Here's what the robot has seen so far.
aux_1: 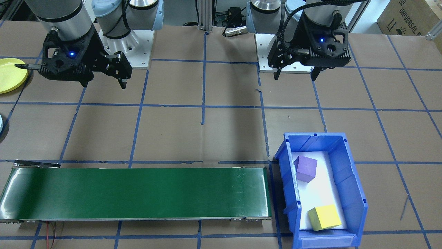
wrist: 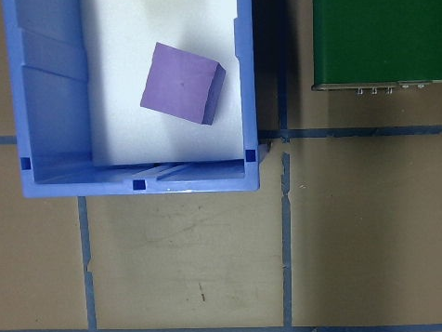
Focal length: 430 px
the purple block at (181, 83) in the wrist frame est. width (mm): 73
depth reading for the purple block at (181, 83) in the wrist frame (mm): 407
